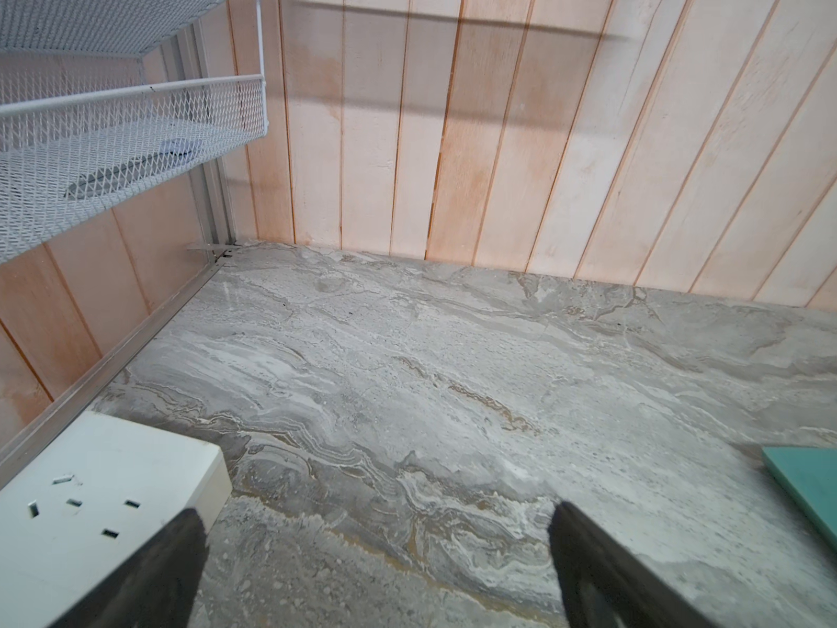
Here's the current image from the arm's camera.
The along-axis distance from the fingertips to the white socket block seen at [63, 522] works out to 4.2 cm.
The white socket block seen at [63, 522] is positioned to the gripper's left.
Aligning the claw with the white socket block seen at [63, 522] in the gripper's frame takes 13.7 cm left and 5.4 cm down.
